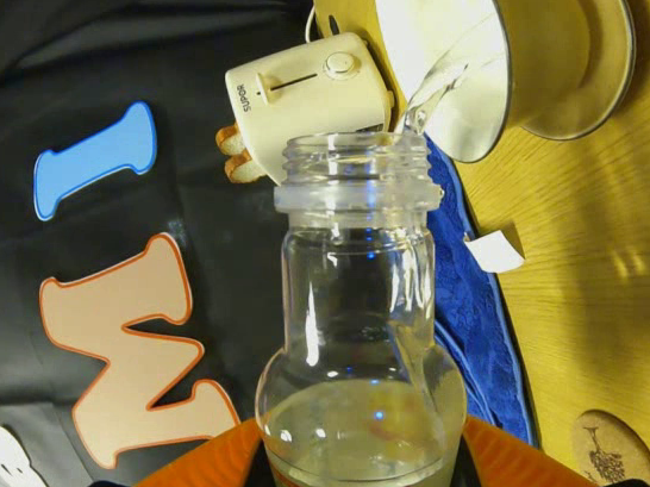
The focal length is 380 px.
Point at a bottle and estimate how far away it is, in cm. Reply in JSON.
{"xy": [358, 394], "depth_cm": 8.9}
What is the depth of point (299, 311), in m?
0.093
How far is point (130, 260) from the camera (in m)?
0.496
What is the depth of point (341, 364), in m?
0.091
